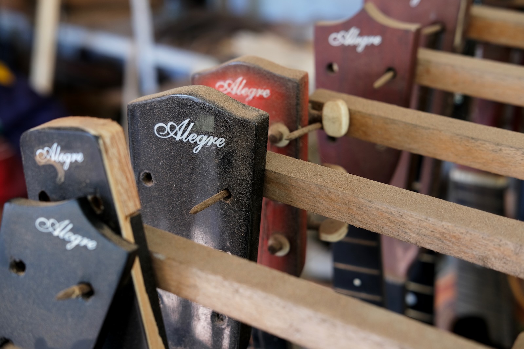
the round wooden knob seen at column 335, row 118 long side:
1.1 inches
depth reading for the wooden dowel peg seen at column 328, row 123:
25.3 inches
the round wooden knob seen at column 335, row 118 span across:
0.8 inches
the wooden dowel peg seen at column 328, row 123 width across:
0.9 inches
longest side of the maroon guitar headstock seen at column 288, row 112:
6.3 inches
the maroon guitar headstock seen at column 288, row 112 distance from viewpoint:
24.7 inches
